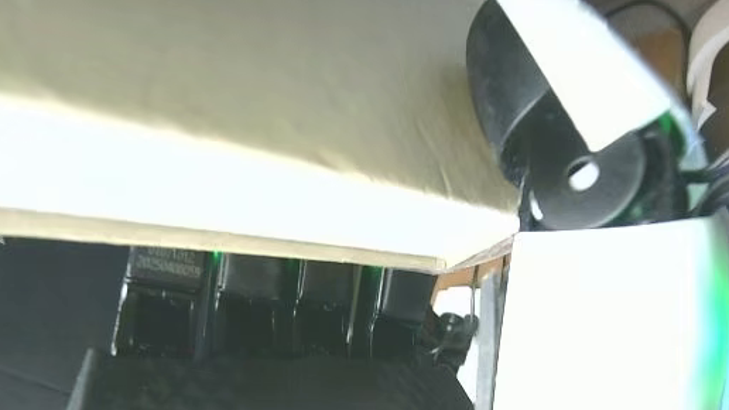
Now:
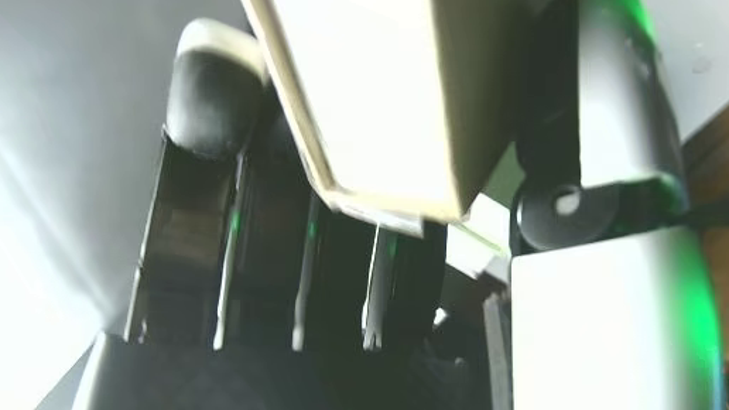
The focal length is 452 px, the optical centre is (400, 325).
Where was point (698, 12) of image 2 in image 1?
out of view
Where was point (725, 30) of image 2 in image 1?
out of view
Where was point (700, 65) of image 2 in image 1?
out of view
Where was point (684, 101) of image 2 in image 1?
out of view
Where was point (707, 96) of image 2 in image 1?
out of view
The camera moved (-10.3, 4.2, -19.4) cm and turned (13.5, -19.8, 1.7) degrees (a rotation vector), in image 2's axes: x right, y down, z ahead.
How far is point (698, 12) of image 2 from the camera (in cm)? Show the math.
In image 1: out of view, so can't triangulate
Estimated depth ≈ 31.1 cm
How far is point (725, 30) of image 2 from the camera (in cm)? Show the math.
In image 1: out of view, so can't triangulate
Estimated depth ≈ 31.2 cm
